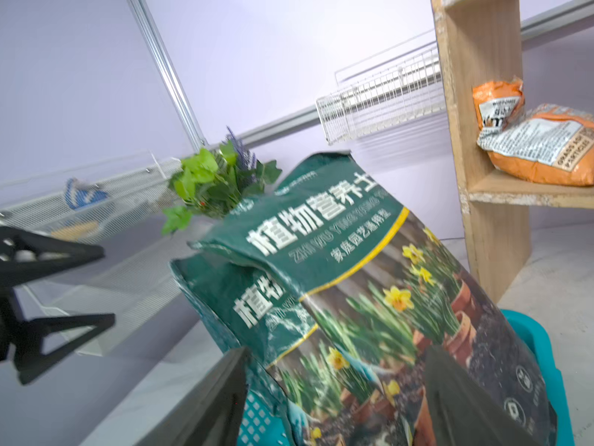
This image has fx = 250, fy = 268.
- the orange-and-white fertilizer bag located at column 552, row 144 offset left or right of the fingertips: right 24 centimeters
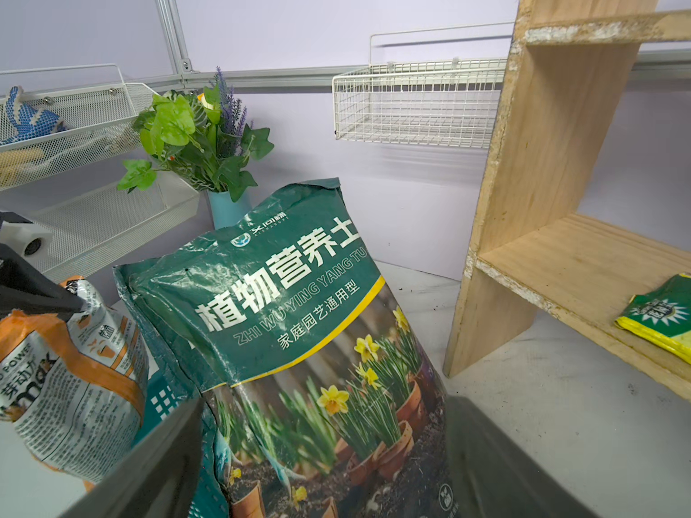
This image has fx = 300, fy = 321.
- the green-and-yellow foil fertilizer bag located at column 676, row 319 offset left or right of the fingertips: right 28 centimeters
